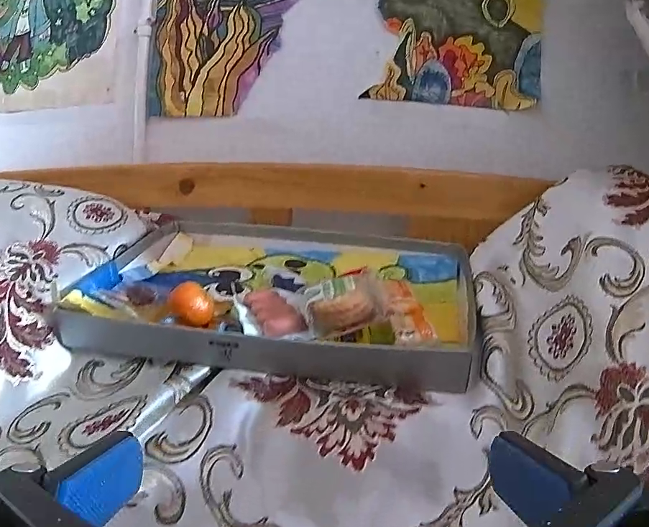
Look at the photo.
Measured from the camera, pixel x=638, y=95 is 63.4 cm away.
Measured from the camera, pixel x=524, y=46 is 64.3 cm away.
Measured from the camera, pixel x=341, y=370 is 38.8 cm away.
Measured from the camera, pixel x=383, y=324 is 40.5 cm away.
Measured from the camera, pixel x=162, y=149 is 71.5 cm away.
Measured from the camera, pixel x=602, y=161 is 66.0 cm away.
